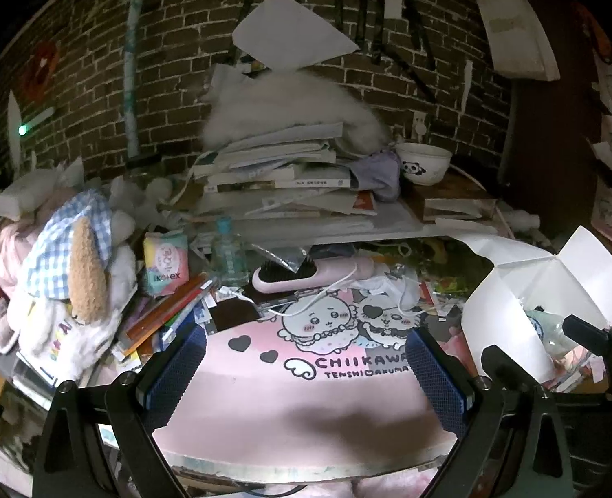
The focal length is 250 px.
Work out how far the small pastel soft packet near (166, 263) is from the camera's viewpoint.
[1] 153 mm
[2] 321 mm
2
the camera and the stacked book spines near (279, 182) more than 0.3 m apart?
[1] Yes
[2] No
1
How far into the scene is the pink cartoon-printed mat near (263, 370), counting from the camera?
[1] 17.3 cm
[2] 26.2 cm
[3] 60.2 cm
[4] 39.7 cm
2
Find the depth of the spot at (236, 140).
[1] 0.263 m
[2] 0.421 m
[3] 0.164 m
2
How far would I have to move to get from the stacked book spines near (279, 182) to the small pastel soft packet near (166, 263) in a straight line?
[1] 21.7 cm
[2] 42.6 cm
1
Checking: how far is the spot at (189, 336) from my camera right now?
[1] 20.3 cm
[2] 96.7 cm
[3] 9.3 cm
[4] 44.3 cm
3
